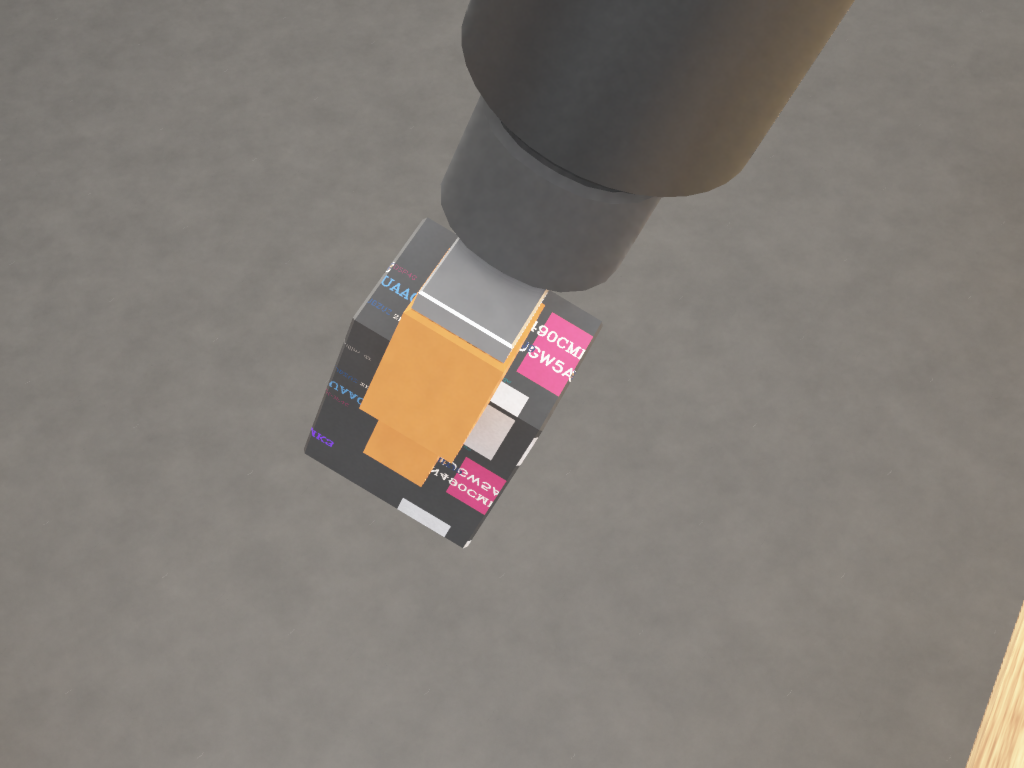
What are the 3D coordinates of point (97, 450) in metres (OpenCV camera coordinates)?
(-0.471, 0.076, 1.732)

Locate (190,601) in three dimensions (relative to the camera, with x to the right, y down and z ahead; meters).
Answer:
(-0.334, 0.226, 1.583)

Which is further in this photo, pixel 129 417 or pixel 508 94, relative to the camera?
pixel 129 417

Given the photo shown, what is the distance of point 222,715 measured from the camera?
1.487 meters

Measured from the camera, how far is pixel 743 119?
285 mm

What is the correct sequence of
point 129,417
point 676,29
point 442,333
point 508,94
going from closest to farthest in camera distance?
point 676,29 < point 508,94 < point 442,333 < point 129,417

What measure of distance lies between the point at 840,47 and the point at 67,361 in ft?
3.958

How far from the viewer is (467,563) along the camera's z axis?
5.283 ft

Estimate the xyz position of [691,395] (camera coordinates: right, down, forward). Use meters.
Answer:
(0.209, 0.013, 1.774)

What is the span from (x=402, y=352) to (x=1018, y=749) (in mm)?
352

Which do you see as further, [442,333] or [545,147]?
[442,333]

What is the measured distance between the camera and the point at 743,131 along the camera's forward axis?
11.39 inches

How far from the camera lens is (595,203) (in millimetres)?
297

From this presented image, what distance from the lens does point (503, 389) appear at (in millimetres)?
361

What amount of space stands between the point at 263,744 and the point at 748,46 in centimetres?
129.4

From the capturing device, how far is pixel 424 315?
1.022ft

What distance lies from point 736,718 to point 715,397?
1.406 ft

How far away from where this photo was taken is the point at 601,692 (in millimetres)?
1497

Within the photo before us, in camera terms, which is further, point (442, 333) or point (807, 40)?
point (442, 333)

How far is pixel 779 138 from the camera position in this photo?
211.2cm

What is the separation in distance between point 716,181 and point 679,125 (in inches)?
0.94

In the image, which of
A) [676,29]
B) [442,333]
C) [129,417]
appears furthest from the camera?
[129,417]

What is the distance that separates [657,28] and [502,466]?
0.468ft
